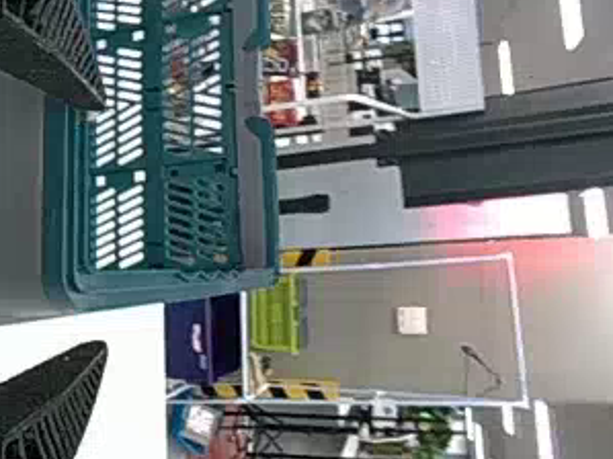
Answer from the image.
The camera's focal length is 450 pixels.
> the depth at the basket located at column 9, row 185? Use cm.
18 centimeters
